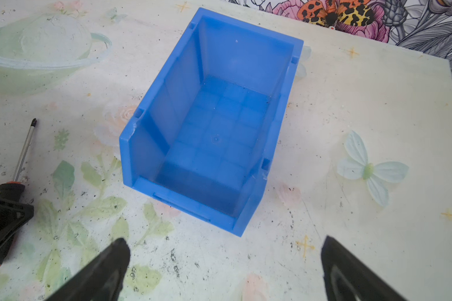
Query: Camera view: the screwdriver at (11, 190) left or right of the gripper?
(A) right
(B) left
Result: (B)
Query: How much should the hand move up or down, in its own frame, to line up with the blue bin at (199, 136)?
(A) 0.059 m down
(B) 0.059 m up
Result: (A)
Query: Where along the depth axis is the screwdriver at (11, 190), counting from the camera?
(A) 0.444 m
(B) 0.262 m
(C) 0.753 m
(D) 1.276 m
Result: (B)
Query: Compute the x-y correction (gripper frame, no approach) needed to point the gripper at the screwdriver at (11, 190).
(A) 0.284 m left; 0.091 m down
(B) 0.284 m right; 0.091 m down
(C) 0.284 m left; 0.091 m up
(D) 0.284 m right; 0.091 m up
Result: (A)
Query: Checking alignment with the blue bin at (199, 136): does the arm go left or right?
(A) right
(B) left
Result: (B)
